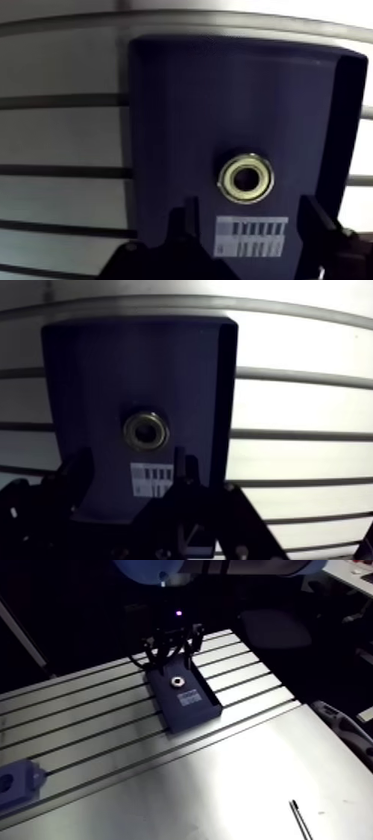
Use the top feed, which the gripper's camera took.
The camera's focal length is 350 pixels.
Length of the white label at column 253, row 237 (longest side)? Answer in millimetres.
51 millimetres
